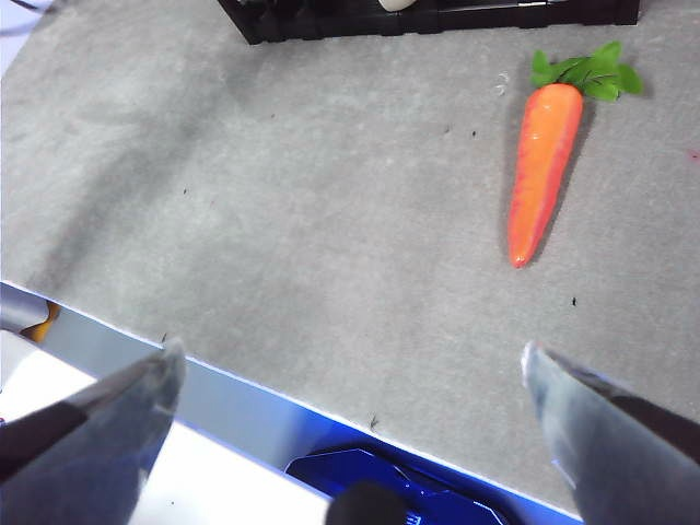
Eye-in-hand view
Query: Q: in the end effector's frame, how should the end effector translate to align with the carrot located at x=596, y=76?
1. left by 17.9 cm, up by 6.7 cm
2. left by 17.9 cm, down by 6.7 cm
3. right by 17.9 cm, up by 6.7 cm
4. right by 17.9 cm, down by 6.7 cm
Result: 3
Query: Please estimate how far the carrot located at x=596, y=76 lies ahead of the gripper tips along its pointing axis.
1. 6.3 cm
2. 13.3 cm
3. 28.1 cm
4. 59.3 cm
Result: 3
